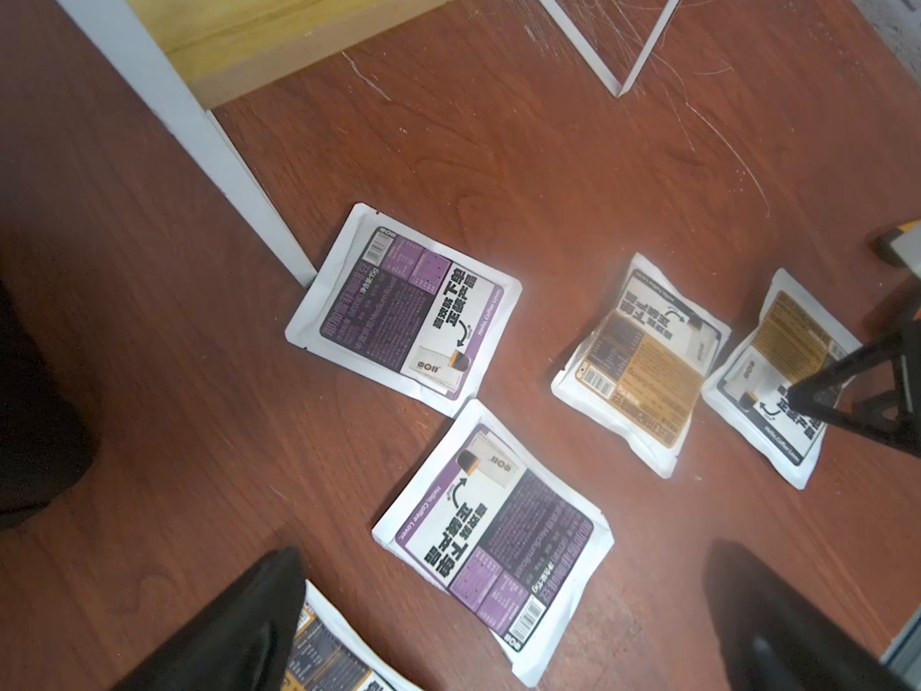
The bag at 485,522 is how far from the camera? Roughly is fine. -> Around 10in.
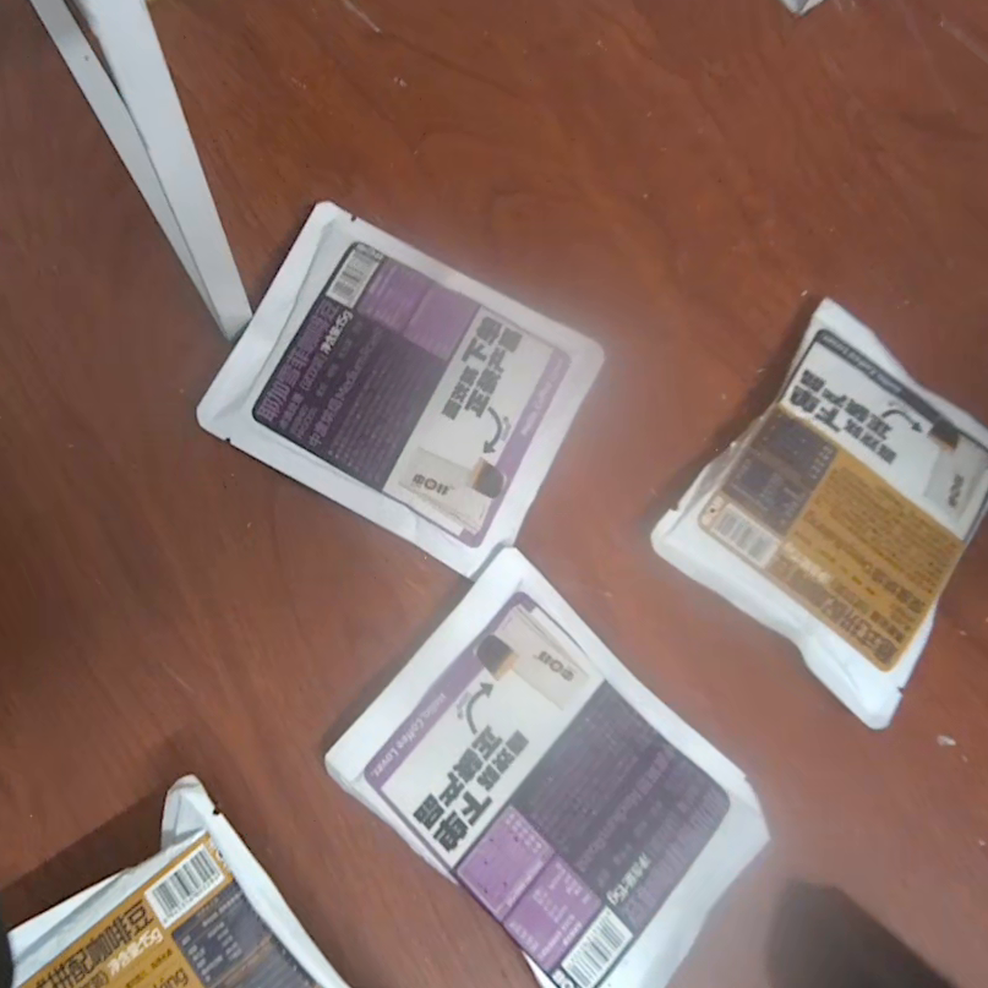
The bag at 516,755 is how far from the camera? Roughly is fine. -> Around 11in.
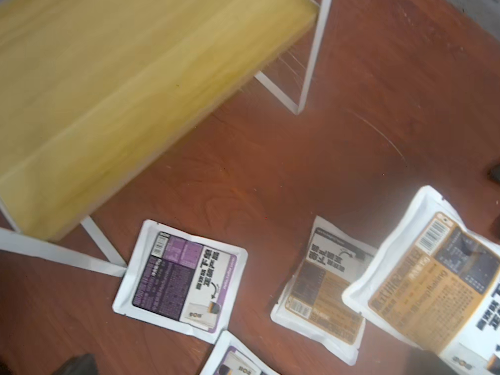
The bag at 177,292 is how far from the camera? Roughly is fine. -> Around 14in.
